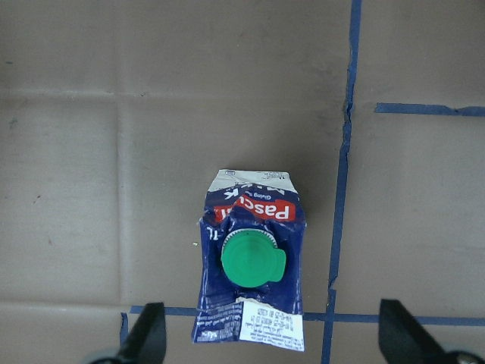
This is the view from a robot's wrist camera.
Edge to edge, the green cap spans 1.4 in.
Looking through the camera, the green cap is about 7.6 in away.
